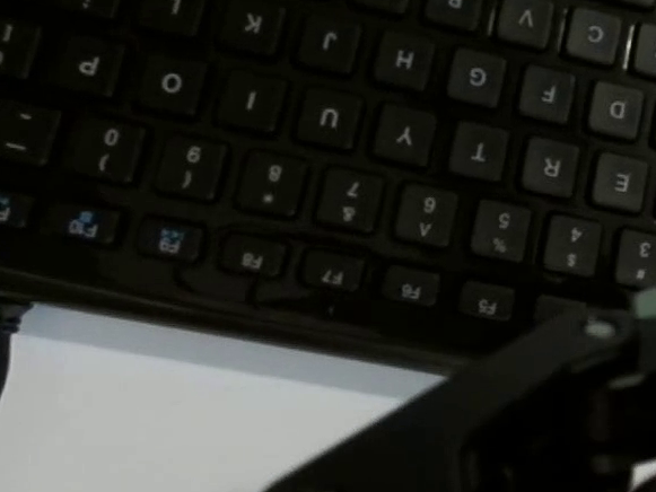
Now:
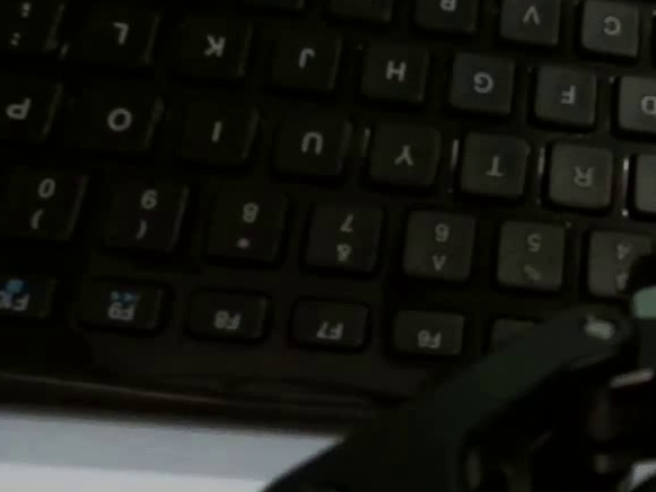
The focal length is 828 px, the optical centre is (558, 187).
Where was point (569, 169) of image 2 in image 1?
[541, 160]
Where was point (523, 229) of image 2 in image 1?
[496, 208]
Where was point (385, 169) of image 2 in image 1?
[387, 146]
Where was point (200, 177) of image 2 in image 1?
[235, 138]
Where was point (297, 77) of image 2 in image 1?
[321, 58]
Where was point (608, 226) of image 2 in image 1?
[566, 212]
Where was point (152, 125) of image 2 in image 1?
[198, 90]
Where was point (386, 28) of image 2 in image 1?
[400, 20]
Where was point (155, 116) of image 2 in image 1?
[200, 82]
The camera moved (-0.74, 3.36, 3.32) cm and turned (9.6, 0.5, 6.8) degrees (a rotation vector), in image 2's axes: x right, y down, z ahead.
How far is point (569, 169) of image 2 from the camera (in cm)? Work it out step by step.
Match in image 1: (541, 160)
Lens distortion: small
With the camera's turn undone = (541, 160) rotated by (-9.6, -0.5, -6.8) degrees = (539, 302)
Shift in y = 302 - 169 = 133 px
Pixels from centre = 302 - 187 = 115 px
Depth = (focal length * move down - pixels from centre * move ahead) / shift = (828 * 3.36 - 115 * 3.32) / 133 = (2782.08 - 381.8) / 133 = 2400.28 / 133 = 18.0 cm
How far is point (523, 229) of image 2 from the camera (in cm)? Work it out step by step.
Match in image 1: (496, 208)
Lens distortion: small
With the camera's turn undone = (496, 208) rotated by (-9.6, -0.5, -6.8) degrees = (499, 356)
Shift in y = 356 - 229 = 127 px
Pixels from centre = 356 - 187 = 169 px
Depth = (focal length * move down - pixels from centre * move ahead) / shift = (828 * 3.36 - 169 * 3.32) / 127 = (2782.08 - 561.08) / 127 = 2221 / 127 = 17.5 cm
